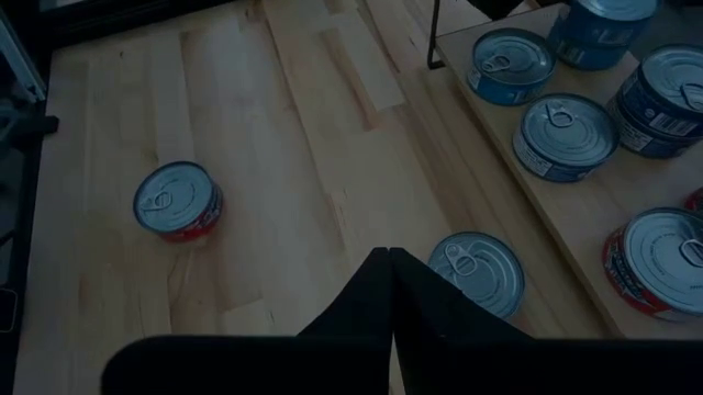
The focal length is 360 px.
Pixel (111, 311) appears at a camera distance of 35.8 centimetres.
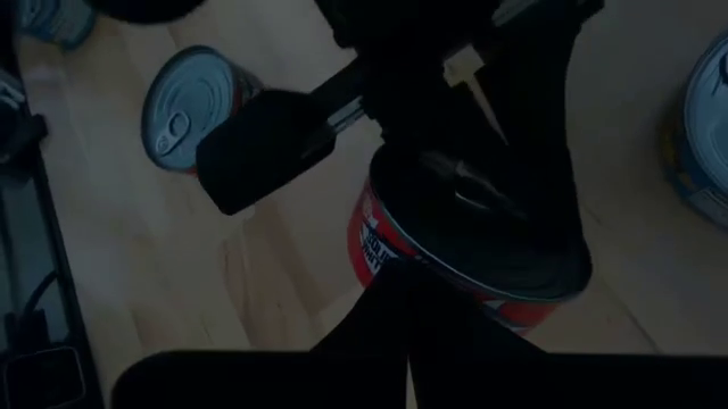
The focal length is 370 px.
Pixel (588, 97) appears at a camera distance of 17.3 centimetres.
